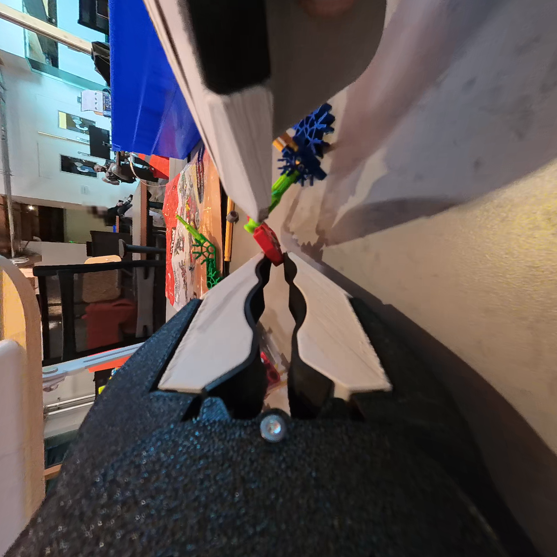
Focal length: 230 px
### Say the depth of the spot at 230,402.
70 mm.

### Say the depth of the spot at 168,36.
70 mm.

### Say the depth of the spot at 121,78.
203 mm.

